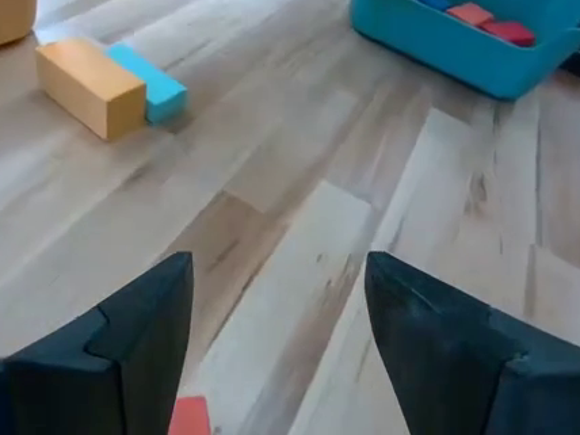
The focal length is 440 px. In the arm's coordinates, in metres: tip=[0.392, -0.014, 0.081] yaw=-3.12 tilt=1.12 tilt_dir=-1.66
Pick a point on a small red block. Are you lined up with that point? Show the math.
Small red block: at (191, 416)
Where the gripper would land if it went straight down: (218, 400)
Offset right in the picture: about -0.012 m
Offset up in the picture: about -0.010 m
Picture right, in the arm's axes = (cos(yaw), sin(yaw)) = (cos(-3.12), sin(-3.12)) = (-1.000, -0.022)
Picture up, in the arm's axes = (-sin(yaw), cos(yaw)) = (0.022, -1.000)
Move = offset right * picture right + offset up * picture up = -0.012 * (-1.000, -0.022) + (-0.010) * (0.022, -1.000) = (0.012, 0.010) m
Goal = tip + move = (0.392, -0.014) + (0.012, 0.010) = (0.404, -0.004) m
Distance to move = sqrt(0.012^2 + 0.010^2) = 0.016 m
Lined up (within 0.02 m)? 0.016 < 0.02, so yes
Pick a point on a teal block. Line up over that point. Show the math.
Teal block: at (152, 81)
Where the gripper would land if it went straight down: (218, 400)
Offset right in the picture: about -0.053 m
Offset up in the picture: about 0.178 m
Picture right, in the arm's axes = (cos(yaw), sin(yaw)) = (cos(-3.12), sin(-3.12)) = (-1.000, -0.022)
Picture up, in the arm's axes = (-sin(yaw), cos(yaw)) = (0.022, -1.000)
Move = offset right * picture right + offset up * picture up = -0.053 * (-1.000, -0.022) + 0.178 * (0.022, -1.000) = (0.057, -0.177) m
Goal = tip + move = (0.392, -0.014) + (0.057, -0.177) = (0.449, -0.191) m
Distance to move = sqrt(0.057^2 + (-0.177)^2) = 0.186 m
Lined up already (within 0.02 m)? 0.186 >= 0.02, so no
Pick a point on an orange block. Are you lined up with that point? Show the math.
Orange block: at (90, 86)
Where the gripper would land if it went straight down: (218, 400)
Offset right in the picture: about -0.083 m
Offset up in the picture: about 0.146 m
Picture right, in the arm's axes = (cos(yaw), sin(yaw)) = (cos(-3.12), sin(-3.12)) = (-1.000, -0.022)
Picture up, in the arm's axes = (-sin(yaw), cos(yaw)) = (0.022, -1.000)
Move = offset right * picture right + offset up * picture up = -0.083 * (-1.000, -0.022) + 0.146 * (0.022, -1.000) = (0.086, -0.144) m
Goal = tip + move = (0.392, -0.014) + (0.086, -0.144) = (0.478, -0.158) m
Distance to move = sqrt(0.086^2 + (-0.144)^2) = 0.168 m
Lined up (within 0.02 m)? 0.168 >= 0.02, so no
